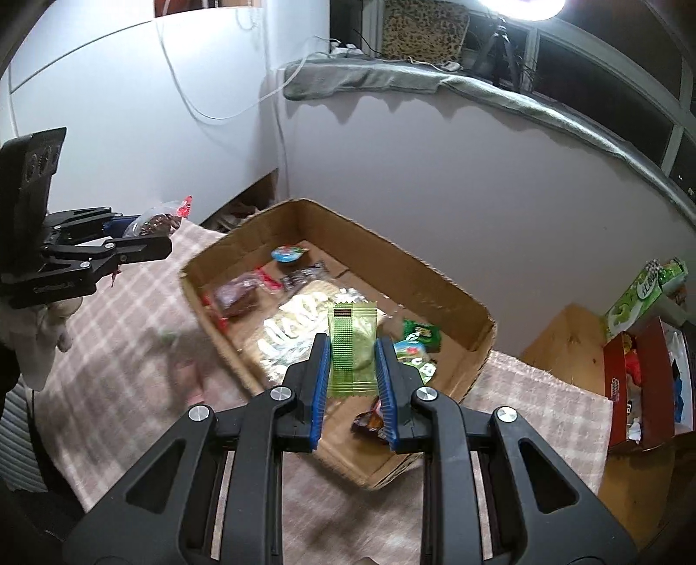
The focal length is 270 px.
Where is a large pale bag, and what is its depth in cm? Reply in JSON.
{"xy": [291, 326], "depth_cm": 22.1}
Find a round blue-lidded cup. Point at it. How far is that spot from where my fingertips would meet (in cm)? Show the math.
Where the fingertips would meet: at (351, 348), depth ~ 12.9 cm
Round blue-lidded cup: at (286, 254), depth ~ 28.7 cm
Ahead = object depth - fingertip depth = 28.7 - 12.9 = 15.8 cm
Right of the fingertips ~ -6.9 cm
Down from the fingertips ~ -5.8 cm
Straight-line distance = sqrt(ahead**2 + right**2 + down**2) = sqrt(15.8**2 + (-6.9)**2 + (-5.8)**2) = 18.2 cm
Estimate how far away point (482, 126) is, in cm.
43.5
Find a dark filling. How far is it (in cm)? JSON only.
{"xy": [237, 298], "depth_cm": 23.7}
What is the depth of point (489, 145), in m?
0.45
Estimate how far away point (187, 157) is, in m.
0.48
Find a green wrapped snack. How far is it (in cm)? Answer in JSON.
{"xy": [351, 347], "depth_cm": 12.1}
